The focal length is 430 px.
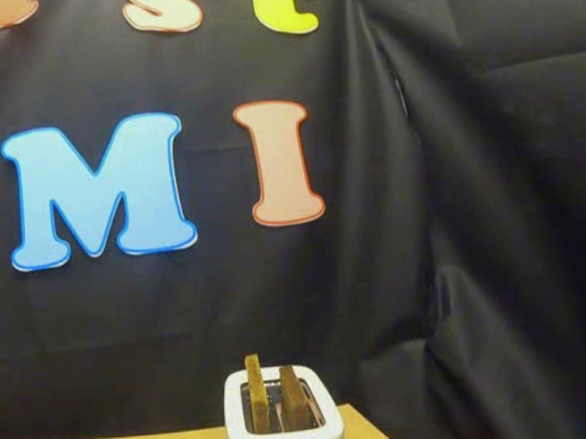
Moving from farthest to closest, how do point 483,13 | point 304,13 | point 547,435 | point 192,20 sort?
point 304,13 → point 192,20 → point 483,13 → point 547,435

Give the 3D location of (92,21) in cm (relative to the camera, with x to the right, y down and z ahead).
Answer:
(-43.7, -56.7, 84.1)

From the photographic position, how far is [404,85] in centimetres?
105.1

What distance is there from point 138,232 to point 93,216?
97mm

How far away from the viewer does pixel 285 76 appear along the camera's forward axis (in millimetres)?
1024

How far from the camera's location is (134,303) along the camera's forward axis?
30.72 inches

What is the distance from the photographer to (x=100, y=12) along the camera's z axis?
33.53 inches

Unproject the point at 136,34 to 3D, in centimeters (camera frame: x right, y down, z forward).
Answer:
(-33.7, -52.0, 88.5)

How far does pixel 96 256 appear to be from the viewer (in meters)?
0.764

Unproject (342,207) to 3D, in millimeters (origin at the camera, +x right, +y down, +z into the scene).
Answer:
(118, -33, 1000)

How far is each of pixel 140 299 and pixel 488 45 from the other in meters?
0.989

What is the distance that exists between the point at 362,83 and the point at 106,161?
2.258 feet

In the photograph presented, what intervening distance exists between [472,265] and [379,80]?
0.580 meters

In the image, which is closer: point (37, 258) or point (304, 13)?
point (37, 258)

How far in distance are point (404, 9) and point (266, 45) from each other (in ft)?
1.366

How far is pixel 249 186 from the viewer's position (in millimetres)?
923

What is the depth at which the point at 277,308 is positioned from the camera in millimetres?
897

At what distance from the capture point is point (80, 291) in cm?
74.2

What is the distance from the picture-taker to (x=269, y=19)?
3.490 ft

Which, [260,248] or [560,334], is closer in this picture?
[560,334]

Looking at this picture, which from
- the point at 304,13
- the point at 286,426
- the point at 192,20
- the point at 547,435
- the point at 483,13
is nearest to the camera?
the point at 286,426

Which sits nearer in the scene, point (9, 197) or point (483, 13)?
point (9, 197)

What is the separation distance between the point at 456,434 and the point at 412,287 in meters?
0.395
